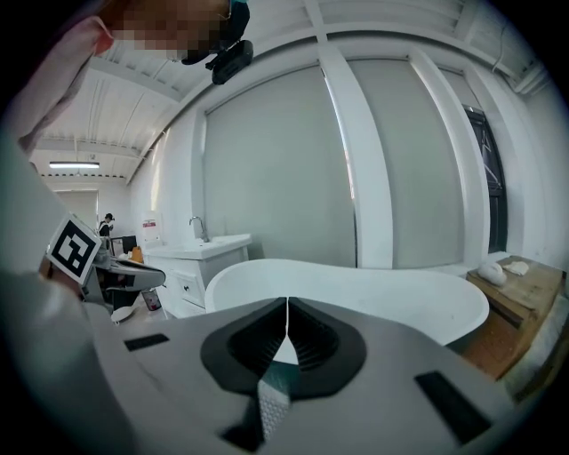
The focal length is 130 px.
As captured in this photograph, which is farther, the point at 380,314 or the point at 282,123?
the point at 282,123

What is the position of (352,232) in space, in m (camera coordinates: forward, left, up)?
(0.963, -0.492, -0.011)

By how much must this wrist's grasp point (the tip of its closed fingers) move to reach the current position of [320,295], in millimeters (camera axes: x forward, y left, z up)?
(713, -222, -371)

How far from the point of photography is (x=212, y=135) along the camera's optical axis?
4.325ft

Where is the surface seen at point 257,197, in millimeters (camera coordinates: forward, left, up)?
(1183, 274, 301)

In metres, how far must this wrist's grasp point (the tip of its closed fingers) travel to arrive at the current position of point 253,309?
0.028

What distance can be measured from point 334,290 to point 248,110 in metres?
1.855

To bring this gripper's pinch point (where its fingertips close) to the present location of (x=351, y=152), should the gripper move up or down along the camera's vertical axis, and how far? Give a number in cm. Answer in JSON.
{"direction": "up", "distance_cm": 57.3}

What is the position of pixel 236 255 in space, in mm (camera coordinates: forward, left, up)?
(974, 383, -187)

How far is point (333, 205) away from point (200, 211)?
141.6 cm

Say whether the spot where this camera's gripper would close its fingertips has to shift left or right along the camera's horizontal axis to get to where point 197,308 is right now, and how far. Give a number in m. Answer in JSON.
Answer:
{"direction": "left", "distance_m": 0.577}

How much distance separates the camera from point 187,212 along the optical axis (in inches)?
52.66

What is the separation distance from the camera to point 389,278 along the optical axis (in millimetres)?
690

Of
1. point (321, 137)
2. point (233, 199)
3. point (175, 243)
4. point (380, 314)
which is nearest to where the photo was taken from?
point (380, 314)

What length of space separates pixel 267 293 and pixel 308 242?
0.514 m

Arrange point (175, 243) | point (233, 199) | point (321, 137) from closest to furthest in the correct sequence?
1. point (321, 137)
2. point (233, 199)
3. point (175, 243)

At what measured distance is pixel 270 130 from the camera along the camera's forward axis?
107.6cm

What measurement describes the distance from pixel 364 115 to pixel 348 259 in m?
1.081

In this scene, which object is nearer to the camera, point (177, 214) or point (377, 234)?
point (377, 234)

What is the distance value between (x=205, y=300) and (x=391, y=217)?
104.1cm

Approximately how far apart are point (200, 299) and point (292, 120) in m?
1.543

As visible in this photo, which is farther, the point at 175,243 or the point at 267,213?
the point at 175,243

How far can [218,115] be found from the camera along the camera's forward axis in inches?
50.18

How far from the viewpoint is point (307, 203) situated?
104.9 cm

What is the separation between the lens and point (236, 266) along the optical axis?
71.2 centimetres

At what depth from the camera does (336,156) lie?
3.069ft

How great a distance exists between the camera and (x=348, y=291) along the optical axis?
2.538ft
